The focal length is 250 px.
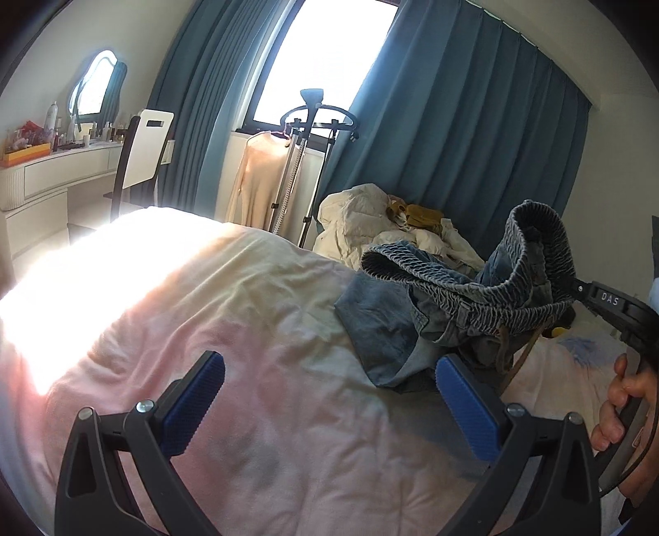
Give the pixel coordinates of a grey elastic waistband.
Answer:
[531,264]

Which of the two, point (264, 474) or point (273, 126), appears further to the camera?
point (273, 126)

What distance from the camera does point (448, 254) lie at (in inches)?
42.39

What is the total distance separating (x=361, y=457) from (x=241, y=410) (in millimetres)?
136

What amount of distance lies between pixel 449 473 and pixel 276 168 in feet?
4.272

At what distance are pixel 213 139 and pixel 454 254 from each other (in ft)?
4.769

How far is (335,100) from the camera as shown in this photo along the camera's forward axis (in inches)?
49.46

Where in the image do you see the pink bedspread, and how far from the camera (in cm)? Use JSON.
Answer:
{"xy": [247, 330], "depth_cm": 29.9}

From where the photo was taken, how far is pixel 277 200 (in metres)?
1.230

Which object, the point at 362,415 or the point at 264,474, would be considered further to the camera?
the point at 362,415

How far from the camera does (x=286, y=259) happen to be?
0.453 meters

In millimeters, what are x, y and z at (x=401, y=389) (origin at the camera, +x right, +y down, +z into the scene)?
(102, 152, 322)

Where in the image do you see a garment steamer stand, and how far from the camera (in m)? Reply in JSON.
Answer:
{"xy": [324, 165], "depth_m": 1.076}

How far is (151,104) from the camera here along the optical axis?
1067mm

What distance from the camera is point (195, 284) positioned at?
0.329 metres

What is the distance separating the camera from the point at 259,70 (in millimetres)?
1165

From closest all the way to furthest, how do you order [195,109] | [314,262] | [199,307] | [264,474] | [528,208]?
[264,474] < [528,208] < [199,307] < [314,262] < [195,109]

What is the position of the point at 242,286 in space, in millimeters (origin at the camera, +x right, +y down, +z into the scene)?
(-124, 8, 349)

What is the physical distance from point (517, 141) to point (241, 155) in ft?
5.792

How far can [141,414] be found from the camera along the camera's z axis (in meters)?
0.057
